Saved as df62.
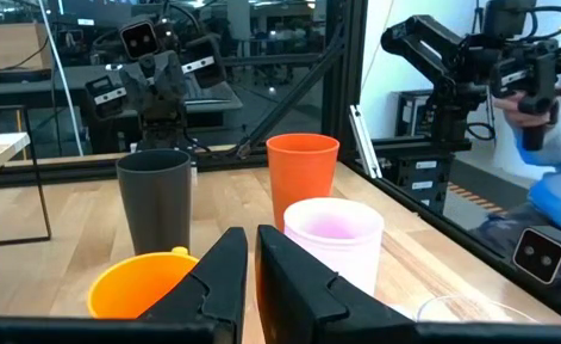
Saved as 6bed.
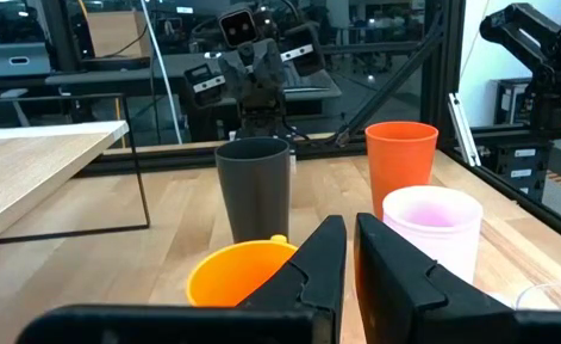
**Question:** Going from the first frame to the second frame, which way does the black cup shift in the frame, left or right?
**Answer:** right

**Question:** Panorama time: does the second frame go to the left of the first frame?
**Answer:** yes

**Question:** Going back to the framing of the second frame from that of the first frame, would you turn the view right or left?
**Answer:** left

